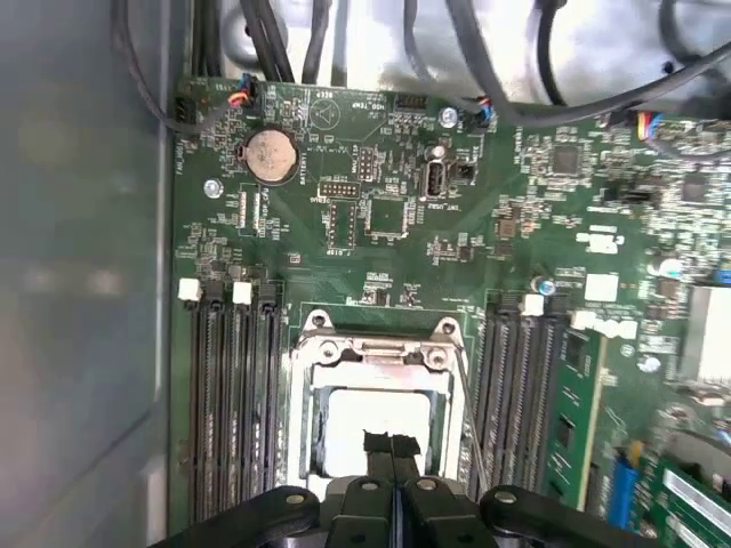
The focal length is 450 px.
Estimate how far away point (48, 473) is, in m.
0.120
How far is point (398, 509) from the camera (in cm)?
11.1
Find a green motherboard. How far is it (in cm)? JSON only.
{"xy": [390, 214], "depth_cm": 19.1}
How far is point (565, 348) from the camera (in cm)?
19.0
